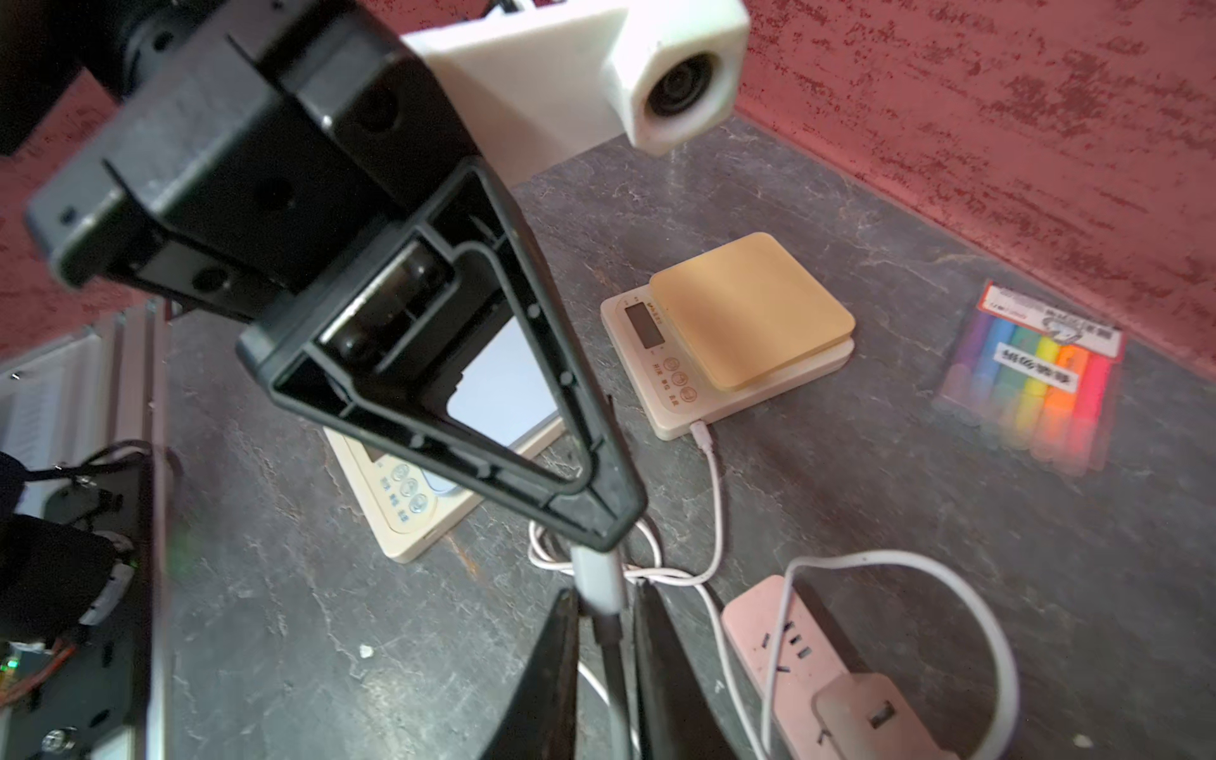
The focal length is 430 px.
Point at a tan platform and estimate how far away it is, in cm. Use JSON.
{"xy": [750, 309], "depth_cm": 34.7}
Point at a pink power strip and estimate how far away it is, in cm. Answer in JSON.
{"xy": [790, 646], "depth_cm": 22.9}
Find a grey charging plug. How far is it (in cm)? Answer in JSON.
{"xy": [596, 575], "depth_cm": 9.1}
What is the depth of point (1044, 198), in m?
0.37
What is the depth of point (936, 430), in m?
0.32
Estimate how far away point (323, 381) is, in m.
0.09
